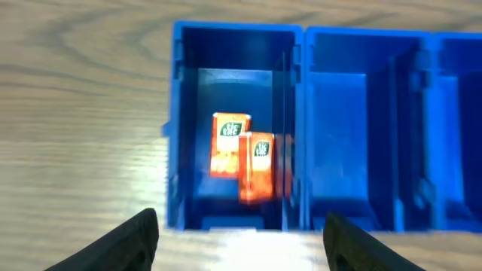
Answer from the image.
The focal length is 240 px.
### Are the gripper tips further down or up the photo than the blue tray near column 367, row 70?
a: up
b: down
b

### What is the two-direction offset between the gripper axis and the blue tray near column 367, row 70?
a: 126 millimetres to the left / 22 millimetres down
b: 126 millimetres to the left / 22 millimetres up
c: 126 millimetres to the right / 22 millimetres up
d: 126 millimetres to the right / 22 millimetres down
c

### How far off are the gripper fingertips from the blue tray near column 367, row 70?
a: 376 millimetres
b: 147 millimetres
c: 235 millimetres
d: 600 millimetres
c

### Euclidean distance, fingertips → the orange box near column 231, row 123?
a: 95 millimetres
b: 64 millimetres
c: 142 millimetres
c

